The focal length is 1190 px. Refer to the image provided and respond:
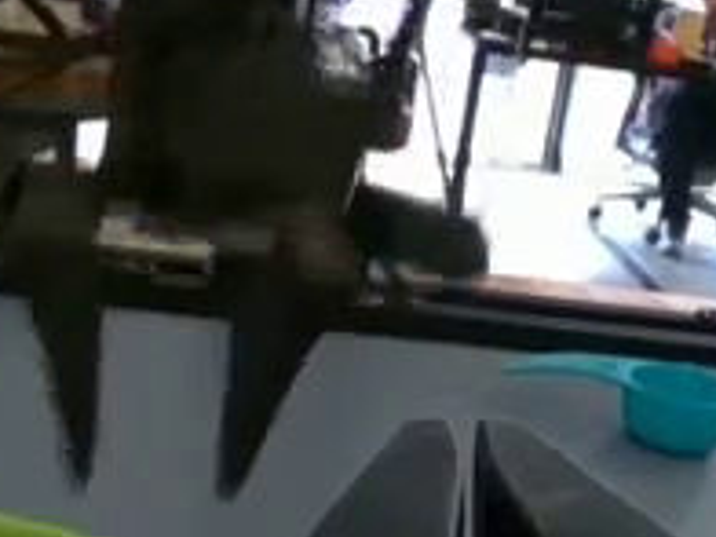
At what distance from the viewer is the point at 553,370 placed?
76.4cm

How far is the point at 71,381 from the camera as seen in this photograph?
1.140 ft

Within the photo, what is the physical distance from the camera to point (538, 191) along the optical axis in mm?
4224

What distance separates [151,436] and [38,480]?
0.07 meters

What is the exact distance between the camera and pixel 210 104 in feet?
1.04

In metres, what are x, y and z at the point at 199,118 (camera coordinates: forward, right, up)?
(0.316, -0.042, 0.039)

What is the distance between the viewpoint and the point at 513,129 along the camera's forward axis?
417.1 centimetres

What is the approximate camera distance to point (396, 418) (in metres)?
0.66

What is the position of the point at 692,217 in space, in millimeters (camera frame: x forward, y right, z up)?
(4234, 1185, 180)

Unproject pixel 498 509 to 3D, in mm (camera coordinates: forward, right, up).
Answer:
(90, 11, -18)

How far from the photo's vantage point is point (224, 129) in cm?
31.7

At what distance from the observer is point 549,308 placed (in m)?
0.86

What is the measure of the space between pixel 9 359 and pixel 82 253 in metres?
0.37

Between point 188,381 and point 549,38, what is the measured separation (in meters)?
3.48

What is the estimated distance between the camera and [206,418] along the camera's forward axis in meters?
0.63
